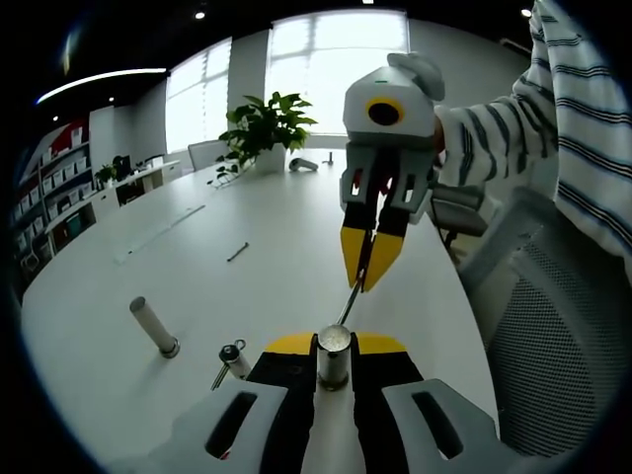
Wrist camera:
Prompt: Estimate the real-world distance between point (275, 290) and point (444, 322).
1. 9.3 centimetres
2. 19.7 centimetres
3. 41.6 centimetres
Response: 2

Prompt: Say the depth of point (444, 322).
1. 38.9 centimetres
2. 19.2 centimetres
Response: 2

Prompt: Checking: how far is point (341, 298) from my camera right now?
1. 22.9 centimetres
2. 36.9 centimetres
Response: 1

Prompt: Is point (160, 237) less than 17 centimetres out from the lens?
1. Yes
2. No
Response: 2

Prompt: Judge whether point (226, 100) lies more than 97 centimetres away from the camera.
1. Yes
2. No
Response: 1

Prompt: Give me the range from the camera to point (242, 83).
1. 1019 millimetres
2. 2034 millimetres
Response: 2

